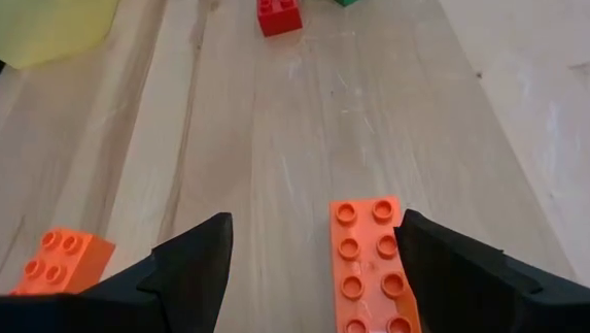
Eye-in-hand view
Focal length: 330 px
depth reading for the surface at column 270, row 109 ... 22.3 centimetres
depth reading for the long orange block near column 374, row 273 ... 13.5 centimetres
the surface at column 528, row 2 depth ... 22.2 centimetres
